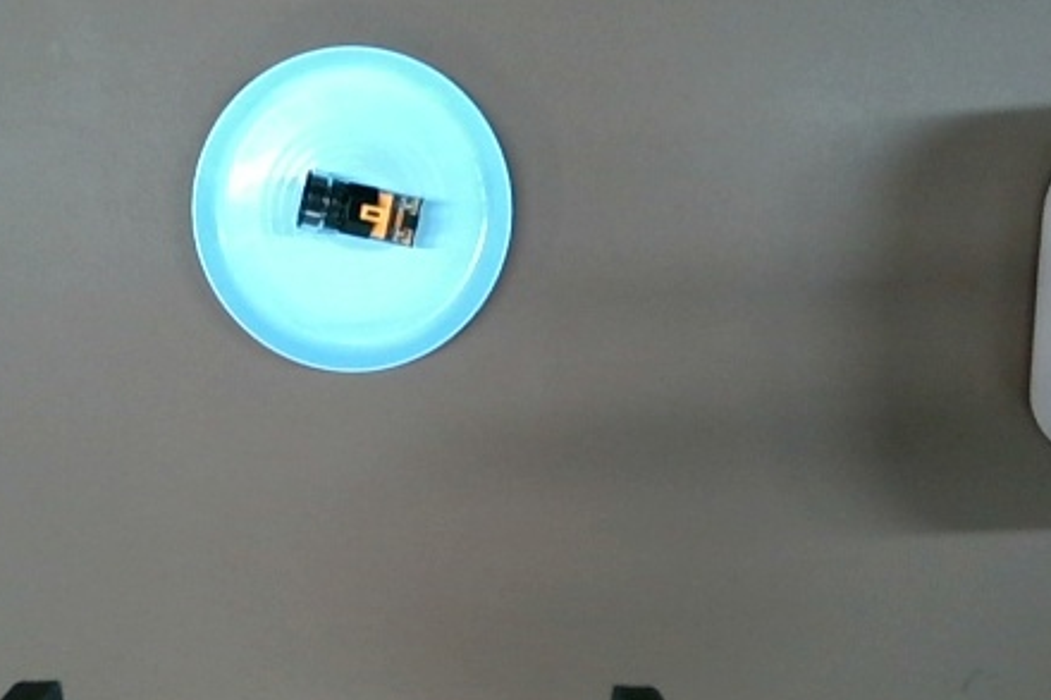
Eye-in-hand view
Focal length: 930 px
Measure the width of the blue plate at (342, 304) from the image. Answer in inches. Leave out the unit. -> 7.3
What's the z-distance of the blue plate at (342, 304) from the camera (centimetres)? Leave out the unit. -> 56.1
